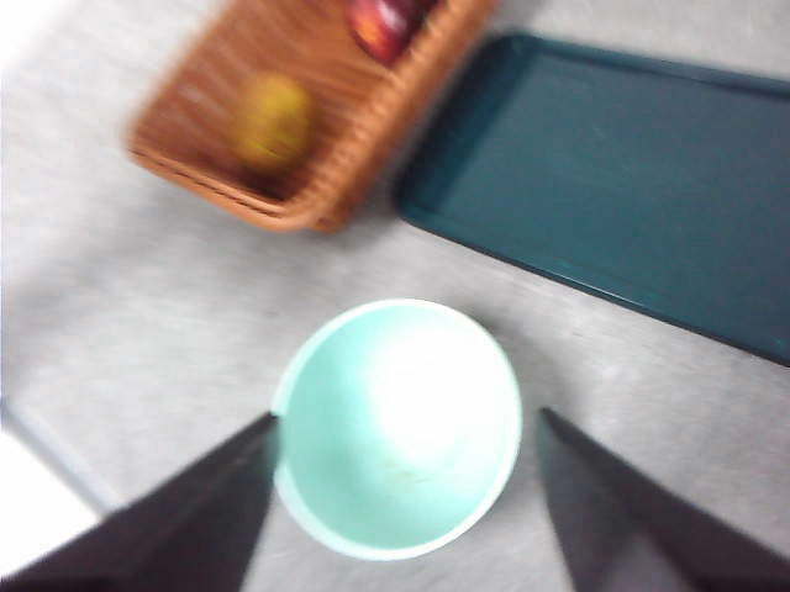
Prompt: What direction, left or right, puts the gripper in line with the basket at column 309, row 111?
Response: left

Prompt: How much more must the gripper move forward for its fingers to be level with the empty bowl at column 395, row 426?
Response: 16 centimeters

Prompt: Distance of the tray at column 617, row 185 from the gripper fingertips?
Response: 26 centimeters

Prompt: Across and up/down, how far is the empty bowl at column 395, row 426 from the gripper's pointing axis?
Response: left 1 centimeter and down 11 centimeters

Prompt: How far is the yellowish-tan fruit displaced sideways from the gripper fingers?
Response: left 9 centimeters

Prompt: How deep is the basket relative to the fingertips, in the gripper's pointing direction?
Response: 30 centimeters

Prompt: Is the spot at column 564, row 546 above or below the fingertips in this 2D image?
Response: below

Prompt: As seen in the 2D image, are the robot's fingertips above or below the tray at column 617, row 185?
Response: below

